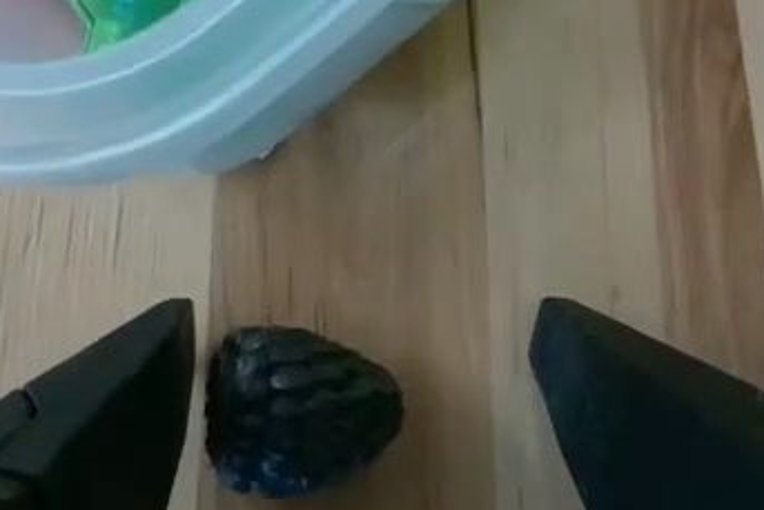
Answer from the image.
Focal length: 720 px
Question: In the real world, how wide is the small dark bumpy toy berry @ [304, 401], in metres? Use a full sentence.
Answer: The real width of the small dark bumpy toy berry @ [304, 401] is roughly 0.026 metres.

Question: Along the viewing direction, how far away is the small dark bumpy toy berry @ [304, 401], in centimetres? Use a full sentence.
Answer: The small dark bumpy toy berry @ [304, 401] lies at roughly 9.1 centimetres from the camera.

